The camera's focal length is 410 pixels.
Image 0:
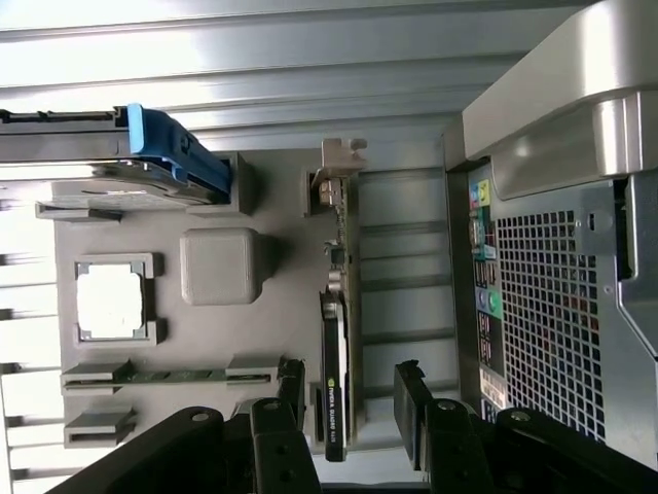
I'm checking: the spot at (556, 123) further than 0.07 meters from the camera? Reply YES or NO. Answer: YES
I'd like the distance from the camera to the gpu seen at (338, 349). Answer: 0.217 meters
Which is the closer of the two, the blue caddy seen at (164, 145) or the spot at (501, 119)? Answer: the blue caddy seen at (164, 145)
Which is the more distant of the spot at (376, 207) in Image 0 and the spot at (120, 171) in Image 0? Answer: the spot at (376, 207) in Image 0
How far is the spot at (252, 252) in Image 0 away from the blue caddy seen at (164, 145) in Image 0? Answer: 0.049 meters
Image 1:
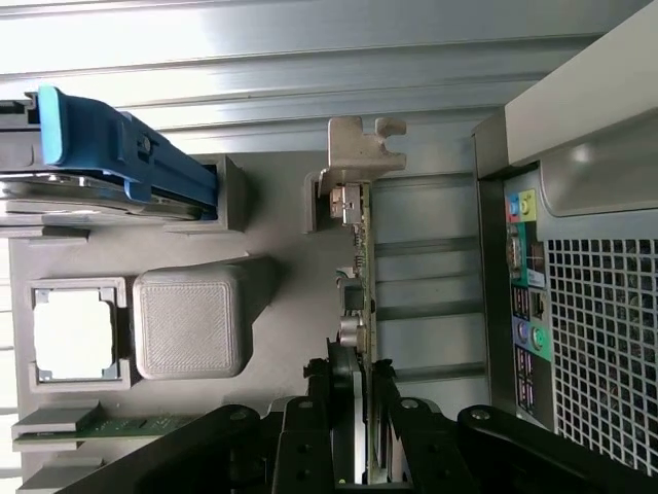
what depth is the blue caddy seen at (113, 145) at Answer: 0.096 meters
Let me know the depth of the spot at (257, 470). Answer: 0.098 meters
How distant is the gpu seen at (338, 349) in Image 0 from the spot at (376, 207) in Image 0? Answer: 0.120 meters
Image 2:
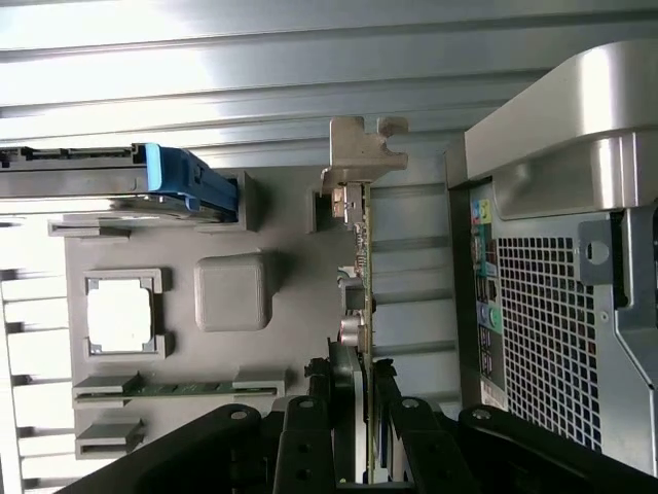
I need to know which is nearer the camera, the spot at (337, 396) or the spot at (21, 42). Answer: the spot at (337, 396)
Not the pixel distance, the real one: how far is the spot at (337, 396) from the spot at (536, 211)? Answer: 0.140 meters
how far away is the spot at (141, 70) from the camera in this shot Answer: 0.299 meters
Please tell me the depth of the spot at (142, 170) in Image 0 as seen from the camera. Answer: 0.152 meters
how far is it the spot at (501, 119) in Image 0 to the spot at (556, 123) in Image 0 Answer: 0.034 meters
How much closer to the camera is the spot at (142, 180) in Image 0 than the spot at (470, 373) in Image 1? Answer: 0.092 meters
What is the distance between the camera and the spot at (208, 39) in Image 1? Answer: 0.246 meters
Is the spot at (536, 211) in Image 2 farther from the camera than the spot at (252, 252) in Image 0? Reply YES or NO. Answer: YES
